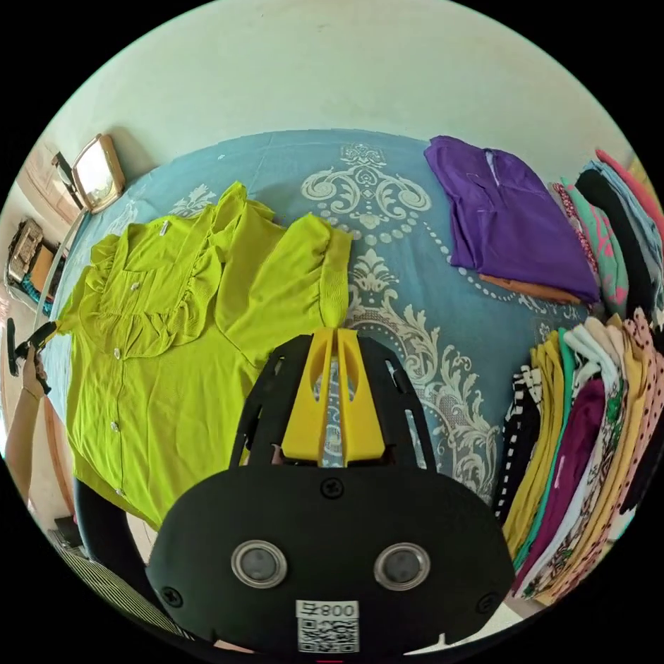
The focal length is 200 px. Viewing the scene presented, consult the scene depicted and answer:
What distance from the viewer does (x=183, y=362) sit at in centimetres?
29.5

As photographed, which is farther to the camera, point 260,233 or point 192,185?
point 192,185

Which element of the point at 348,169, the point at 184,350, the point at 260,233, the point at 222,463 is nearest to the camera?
the point at 222,463

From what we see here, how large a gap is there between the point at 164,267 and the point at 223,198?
0.705 feet

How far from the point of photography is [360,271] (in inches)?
13.18

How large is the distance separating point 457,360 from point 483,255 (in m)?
0.194

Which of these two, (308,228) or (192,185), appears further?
(192,185)

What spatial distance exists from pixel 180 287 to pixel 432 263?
50.9cm

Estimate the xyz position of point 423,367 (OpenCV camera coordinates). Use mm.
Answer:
(141, 54, 283)

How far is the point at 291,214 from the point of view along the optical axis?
38.2cm

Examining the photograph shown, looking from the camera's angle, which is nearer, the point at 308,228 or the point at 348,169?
the point at 308,228

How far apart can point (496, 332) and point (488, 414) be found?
0.150m

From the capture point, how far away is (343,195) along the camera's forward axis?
0.395 m

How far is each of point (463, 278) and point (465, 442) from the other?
0.299 m

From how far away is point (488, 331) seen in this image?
0.973 feet

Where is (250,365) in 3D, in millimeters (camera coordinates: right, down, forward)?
(-128, 53, 292)

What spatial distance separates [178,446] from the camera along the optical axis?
9.84 inches

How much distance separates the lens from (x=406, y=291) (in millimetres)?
323

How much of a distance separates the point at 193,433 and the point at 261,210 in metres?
0.448

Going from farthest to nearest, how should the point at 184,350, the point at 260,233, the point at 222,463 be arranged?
the point at 260,233 → the point at 184,350 → the point at 222,463

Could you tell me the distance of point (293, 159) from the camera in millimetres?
448

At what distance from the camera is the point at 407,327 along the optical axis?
11.93 inches

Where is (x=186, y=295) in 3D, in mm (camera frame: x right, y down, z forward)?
(-289, -74, 327)
